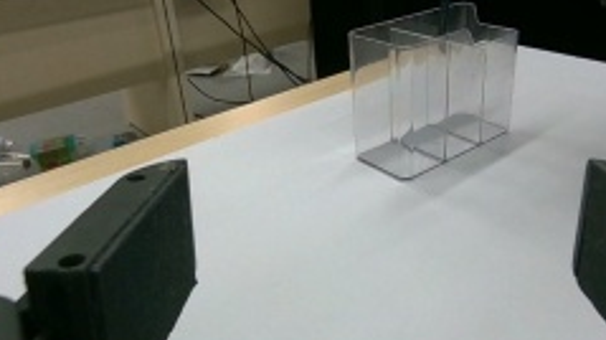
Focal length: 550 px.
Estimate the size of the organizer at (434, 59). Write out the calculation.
Real span ≈ 12.6 cm
Edge pixels: (430, 10), (439, 164)
Apparent span = √((439 − 430)² + (164 − 10)²) = 154 px
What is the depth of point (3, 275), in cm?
32.4
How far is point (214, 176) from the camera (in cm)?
42.3
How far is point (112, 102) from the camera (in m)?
2.235
